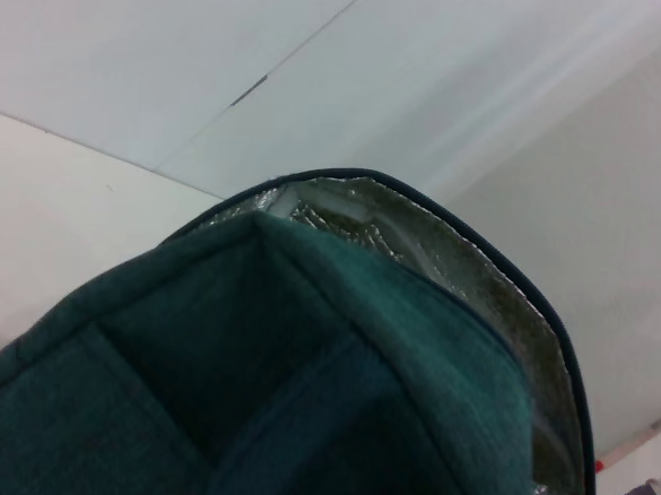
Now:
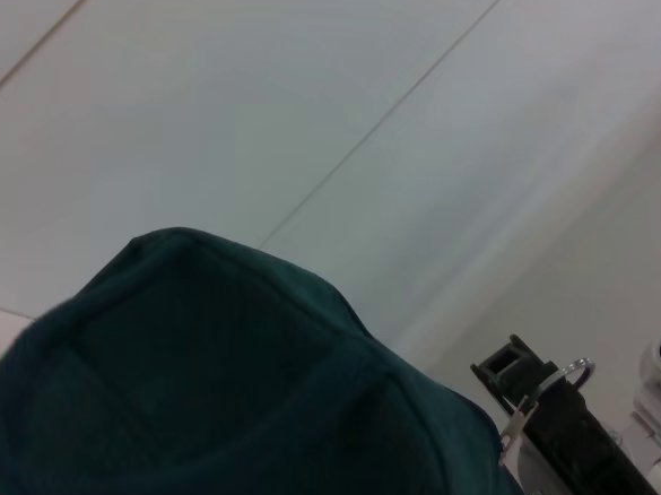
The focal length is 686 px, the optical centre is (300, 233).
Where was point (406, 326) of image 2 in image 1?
[422, 169]
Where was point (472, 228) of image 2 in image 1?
[519, 70]
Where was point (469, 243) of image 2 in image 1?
[510, 87]
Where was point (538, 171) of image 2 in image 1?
[606, 12]
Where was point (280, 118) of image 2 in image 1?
out of view
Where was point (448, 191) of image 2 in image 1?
[505, 22]
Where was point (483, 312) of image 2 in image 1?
[502, 163]
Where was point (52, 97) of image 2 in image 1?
out of view
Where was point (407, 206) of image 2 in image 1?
[456, 34]
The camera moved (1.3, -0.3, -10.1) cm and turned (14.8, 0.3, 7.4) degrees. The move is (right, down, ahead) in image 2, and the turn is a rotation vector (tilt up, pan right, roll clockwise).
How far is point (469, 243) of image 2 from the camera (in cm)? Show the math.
Same point in image 1: (510, 87)
Lens distortion: small
With the camera's turn undone = (510, 87) rotated by (-14.8, -0.3, -7.4) degrees = (492, 241)
Parallax in x = 492 − 469 = 23 px
Pixels from centre = 492 − 300 = 192 px
Depth = (focal length × move right − pixels from centre × move ahead) ÷ parallax = (686 × 1.3 − 192 × (-10.1)) ÷ 23 = (891.8 − (-1939.2)) ÷ 23 = 2831 ÷ 23 = 123.1 cm
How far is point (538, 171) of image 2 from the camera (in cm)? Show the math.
Same point in image 1: (606, 12)
Lens distortion: small
With the camera's turn undone = (606, 12) rotated by (-14.8, -0.3, -7.4) degrees = (567, 162)
Parallax in x = 567 − 538 = 29 px
Pixels from centre = 567 − 300 = 267 px
Depth = (focal length × move right − pixels from centre × move ahead) ÷ parallax = (686 × 1.3 − 267 × (-10.1)) ÷ 29 = (891.8 − (-2696.7)) ÷ 29 = 3588.5 ÷ 29 = 123.7 cm
